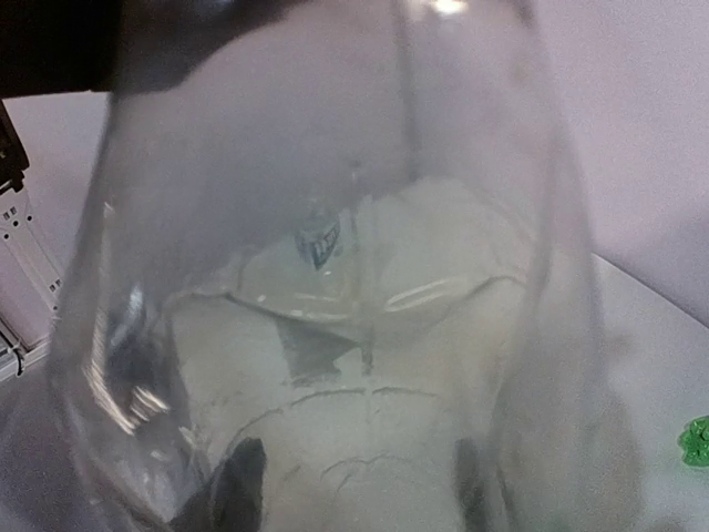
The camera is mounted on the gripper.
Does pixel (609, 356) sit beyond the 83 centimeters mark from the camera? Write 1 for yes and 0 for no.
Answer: 0
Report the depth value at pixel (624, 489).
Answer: Approx. 29.6 centimeters.
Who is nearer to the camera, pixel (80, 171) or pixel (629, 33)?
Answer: Pixel (629, 33).
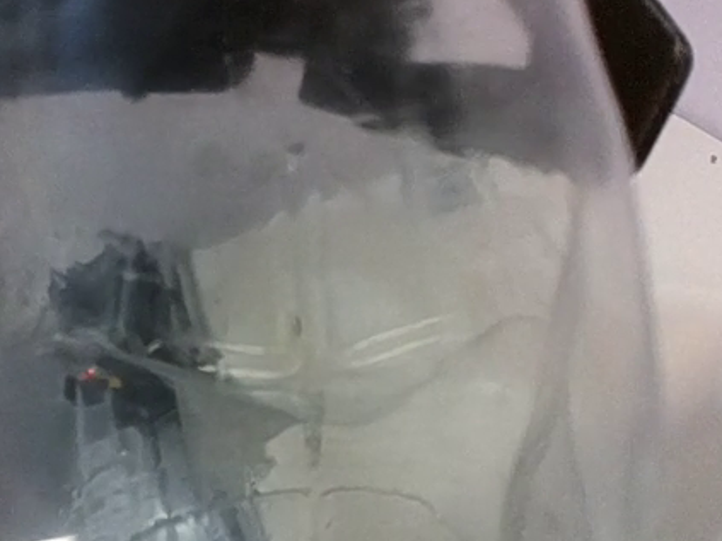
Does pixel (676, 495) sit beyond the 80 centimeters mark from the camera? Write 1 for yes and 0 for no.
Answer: 0
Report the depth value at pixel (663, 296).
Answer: Approx. 50.6 centimeters.
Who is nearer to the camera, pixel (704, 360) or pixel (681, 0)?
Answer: Pixel (704, 360).
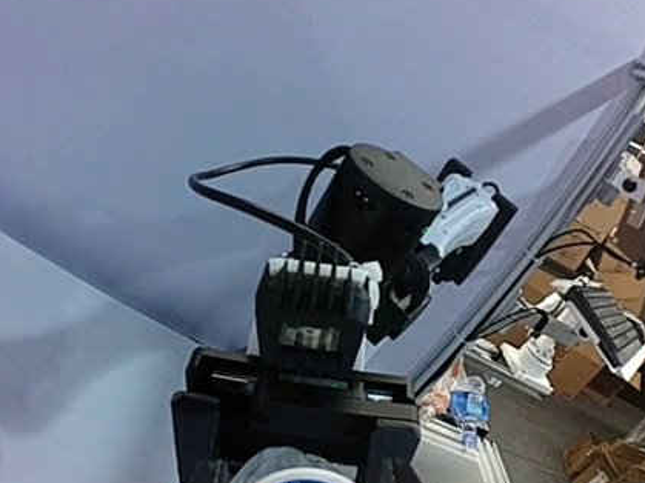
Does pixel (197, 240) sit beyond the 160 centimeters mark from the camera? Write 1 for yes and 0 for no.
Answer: 0
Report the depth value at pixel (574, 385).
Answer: Approx. 375.8 centimeters.
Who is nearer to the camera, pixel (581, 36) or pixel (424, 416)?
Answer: Pixel (581, 36).
